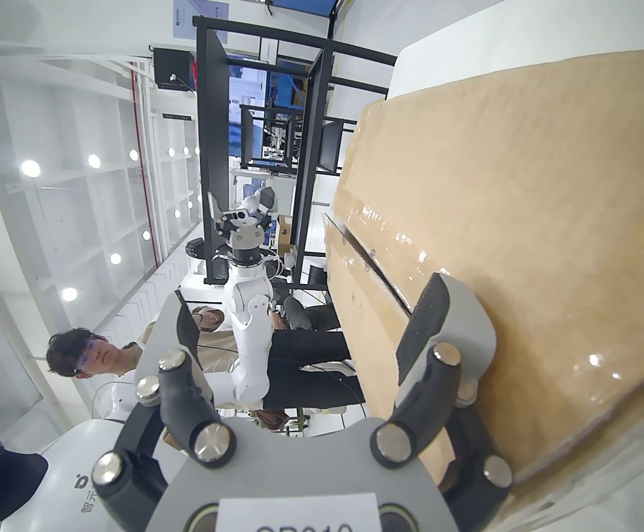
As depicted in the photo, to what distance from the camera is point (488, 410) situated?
0.086 m

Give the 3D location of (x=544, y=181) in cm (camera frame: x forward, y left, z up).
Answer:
(7.8, -8.3, 3.1)

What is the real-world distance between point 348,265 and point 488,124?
0.532ft

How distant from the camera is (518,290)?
86 millimetres

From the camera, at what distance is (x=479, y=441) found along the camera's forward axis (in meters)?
0.071

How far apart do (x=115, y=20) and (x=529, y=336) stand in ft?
13.742

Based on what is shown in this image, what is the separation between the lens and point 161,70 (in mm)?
2628

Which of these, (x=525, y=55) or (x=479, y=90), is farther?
(x=525, y=55)

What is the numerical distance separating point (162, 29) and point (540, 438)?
13.073ft

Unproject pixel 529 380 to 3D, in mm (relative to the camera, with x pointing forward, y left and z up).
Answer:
(78, -76, -38)

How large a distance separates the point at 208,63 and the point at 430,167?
29.85 inches

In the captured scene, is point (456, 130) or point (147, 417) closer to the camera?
point (147, 417)

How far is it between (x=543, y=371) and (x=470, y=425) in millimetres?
32

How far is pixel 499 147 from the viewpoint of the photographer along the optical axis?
3.55 inches

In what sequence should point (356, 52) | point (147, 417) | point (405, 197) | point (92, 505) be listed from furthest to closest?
point (356, 52) > point (92, 505) > point (405, 197) > point (147, 417)

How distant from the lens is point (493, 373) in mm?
88

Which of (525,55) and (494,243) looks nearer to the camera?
(494,243)

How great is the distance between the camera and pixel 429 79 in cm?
39.9

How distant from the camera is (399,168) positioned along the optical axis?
153 millimetres

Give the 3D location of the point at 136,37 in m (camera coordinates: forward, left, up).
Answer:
(2.453, 1.917, 2.628)

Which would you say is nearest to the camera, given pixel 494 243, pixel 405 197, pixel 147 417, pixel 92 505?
pixel 147 417

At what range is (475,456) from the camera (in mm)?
70

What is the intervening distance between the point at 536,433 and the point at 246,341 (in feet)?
1.806
